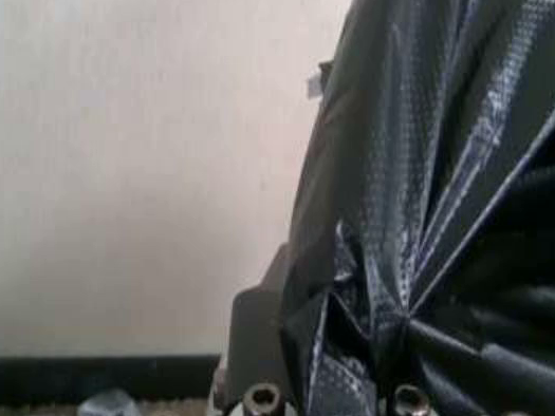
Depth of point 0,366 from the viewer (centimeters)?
It's about 42.7 centimeters away.
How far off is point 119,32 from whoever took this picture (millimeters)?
284 millimeters, roughly.
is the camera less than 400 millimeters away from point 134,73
yes
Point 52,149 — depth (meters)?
The depth is 0.316 meters.
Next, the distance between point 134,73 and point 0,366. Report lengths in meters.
Somewhere around 0.254 meters.
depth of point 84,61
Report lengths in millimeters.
About 288 millimeters from the camera.
